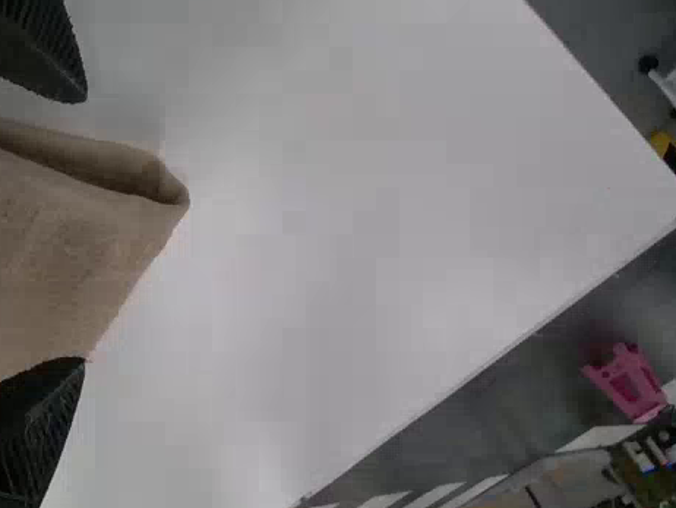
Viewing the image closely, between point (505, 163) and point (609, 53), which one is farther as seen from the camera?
point (609, 53)

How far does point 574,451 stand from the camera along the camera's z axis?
22.516 ft

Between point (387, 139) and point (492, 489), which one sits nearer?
point (387, 139)

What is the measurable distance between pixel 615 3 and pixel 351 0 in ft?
5.00

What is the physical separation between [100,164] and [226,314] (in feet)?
0.47

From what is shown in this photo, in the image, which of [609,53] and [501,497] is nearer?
[609,53]

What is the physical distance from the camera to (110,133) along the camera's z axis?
0.22 m

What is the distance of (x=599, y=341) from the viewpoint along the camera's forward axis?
12.493 feet

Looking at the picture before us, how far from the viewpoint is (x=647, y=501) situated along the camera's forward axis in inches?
303.80

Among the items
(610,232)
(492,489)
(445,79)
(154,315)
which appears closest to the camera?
(445,79)

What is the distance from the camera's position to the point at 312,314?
15.47 inches

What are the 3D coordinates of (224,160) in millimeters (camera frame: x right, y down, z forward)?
(-52, -43, 258)

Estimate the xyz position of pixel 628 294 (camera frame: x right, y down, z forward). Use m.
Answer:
(1.612, 0.225, 3.294)

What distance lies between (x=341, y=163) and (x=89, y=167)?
120mm

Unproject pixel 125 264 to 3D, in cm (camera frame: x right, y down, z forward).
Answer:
(-10.3, 0.5, 27.2)

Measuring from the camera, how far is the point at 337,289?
380 millimetres

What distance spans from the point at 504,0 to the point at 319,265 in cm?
17.7

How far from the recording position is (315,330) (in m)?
0.41

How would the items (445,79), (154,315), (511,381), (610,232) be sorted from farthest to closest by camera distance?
(511,381), (610,232), (154,315), (445,79)

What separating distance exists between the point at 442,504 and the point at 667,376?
2562 mm

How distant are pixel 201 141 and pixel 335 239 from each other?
117mm

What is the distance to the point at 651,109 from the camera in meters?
1.90

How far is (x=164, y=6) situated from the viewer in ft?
0.63
